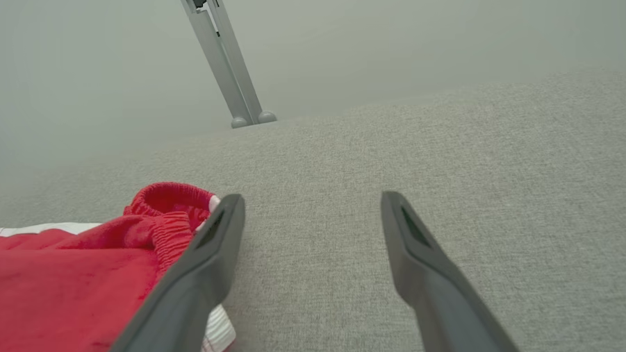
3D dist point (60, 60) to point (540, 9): 0.98 m
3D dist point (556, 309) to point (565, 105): 0.22 m
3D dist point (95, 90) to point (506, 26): 0.87 m
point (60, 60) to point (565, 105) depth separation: 0.41 m
